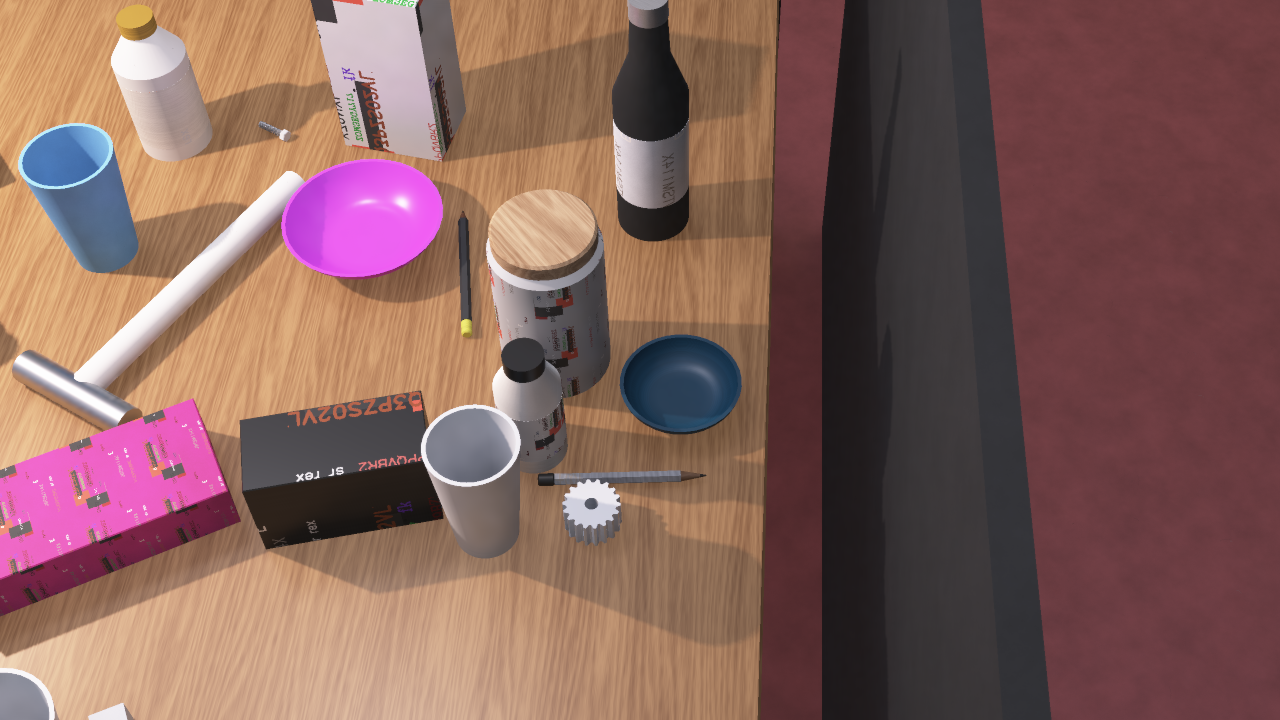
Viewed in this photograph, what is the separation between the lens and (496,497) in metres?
1.029

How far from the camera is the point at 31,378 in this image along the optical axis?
1.181 metres

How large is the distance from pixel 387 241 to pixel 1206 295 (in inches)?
52.99

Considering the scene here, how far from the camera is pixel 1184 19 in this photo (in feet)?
8.313

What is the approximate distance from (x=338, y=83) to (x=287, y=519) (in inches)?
16.09

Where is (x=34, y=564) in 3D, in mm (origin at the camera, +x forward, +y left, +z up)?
(1055, 415, -140)

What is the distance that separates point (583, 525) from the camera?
1085 mm

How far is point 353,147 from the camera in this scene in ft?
4.456

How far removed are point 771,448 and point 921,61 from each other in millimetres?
1037

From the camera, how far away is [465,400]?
118.5cm

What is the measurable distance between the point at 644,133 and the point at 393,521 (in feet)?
1.151

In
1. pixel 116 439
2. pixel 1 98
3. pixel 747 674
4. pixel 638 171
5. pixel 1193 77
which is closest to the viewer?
pixel 747 674

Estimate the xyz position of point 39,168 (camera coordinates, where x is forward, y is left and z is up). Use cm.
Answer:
(122.5, 47.8, 15.3)

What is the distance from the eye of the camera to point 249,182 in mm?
1335

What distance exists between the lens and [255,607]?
1.078 meters

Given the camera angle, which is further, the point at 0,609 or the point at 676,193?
the point at 676,193

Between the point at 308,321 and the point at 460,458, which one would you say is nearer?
the point at 460,458

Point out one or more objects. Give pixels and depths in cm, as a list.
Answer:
- box (337, 470): 105.5 cm
- pencil (465, 276): 125.1 cm
